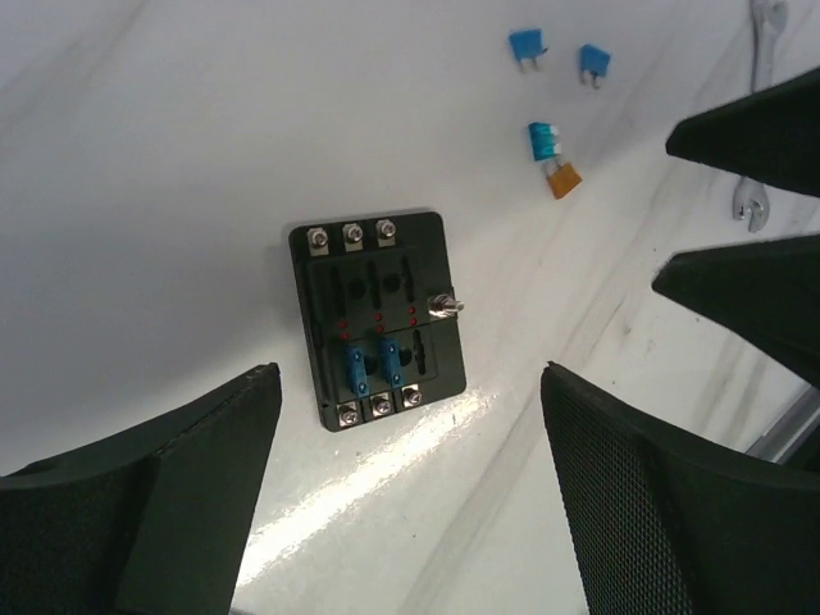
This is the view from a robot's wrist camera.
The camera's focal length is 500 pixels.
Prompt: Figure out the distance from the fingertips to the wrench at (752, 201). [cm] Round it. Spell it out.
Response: Thirty-two centimetres

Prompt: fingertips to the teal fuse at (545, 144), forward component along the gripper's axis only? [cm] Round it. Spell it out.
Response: Fifteen centimetres

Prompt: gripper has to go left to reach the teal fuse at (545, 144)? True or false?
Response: False

